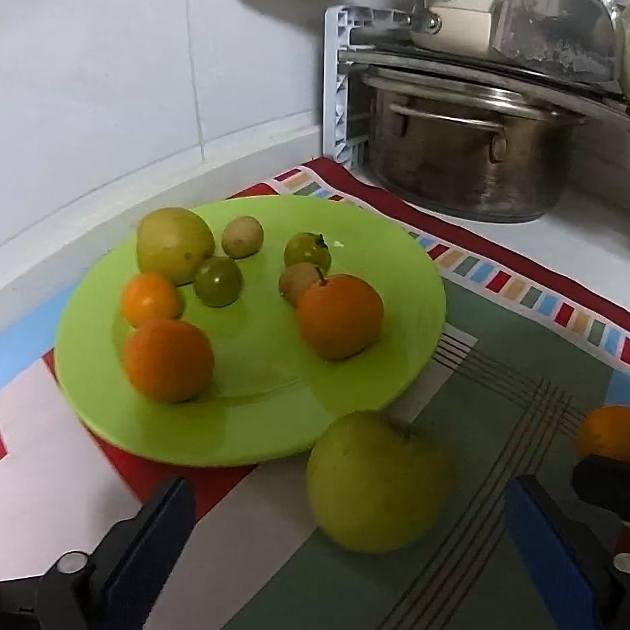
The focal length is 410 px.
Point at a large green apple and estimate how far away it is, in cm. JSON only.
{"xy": [379, 485], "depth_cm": 11.8}
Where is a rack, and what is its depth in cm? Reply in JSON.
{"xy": [360, 35], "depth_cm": 28.5}
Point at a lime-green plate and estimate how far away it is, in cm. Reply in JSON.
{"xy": [274, 395], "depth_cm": 18.1}
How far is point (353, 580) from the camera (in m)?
0.135
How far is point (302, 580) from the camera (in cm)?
13.5
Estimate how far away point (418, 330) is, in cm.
20.0
